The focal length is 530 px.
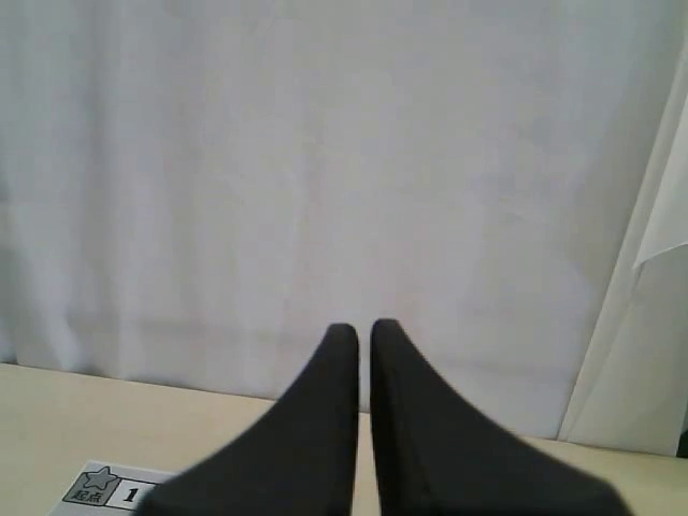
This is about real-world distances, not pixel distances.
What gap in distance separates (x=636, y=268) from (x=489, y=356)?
24.8 centimetres

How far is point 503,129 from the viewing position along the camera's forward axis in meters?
0.739

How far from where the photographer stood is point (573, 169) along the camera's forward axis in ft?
2.437

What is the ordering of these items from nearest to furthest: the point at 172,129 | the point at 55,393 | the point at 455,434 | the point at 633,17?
the point at 455,434 → the point at 633,17 → the point at 172,129 → the point at 55,393

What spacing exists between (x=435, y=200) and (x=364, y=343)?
25.7 centimetres

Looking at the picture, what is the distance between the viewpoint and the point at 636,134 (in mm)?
721

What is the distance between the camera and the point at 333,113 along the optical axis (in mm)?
757

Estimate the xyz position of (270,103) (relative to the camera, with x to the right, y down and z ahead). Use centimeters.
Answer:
(-10.5, -19.2, 76.3)

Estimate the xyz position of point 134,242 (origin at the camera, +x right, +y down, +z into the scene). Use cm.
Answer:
(-33.4, 0.9, 85.2)

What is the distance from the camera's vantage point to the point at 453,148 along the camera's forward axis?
75.3cm

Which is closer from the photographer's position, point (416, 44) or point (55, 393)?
point (416, 44)

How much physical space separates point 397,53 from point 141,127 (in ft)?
1.282

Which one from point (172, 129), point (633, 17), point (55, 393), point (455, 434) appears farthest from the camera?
point (55, 393)

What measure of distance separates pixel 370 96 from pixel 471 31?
0.514 feet

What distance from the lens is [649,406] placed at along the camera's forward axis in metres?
0.826

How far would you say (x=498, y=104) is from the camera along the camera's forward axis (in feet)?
2.397

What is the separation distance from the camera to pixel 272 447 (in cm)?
6.8

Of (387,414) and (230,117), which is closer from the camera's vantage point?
(387,414)

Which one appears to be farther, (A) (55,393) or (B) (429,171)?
(A) (55,393)

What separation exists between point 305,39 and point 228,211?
0.277 metres

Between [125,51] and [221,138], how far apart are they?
180 mm

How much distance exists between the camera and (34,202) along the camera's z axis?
2.800 feet

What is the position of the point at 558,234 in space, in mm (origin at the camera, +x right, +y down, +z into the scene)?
(311, -3, 771)
